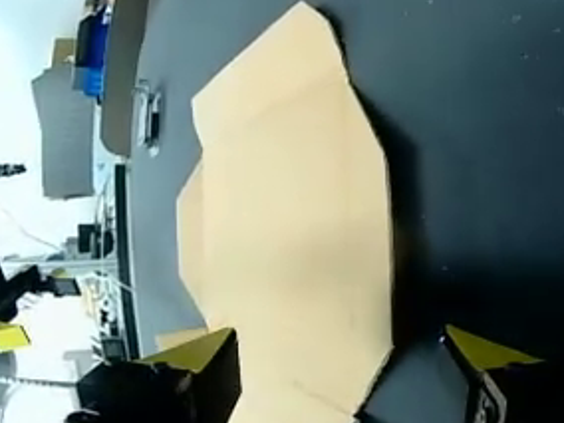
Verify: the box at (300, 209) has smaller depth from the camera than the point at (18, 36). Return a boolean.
true

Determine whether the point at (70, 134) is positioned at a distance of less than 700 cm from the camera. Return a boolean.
true

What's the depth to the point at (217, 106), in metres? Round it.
0.28 m

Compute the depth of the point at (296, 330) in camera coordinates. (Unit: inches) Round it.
8 in

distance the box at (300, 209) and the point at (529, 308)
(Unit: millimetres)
117 mm

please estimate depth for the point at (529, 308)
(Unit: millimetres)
92 mm

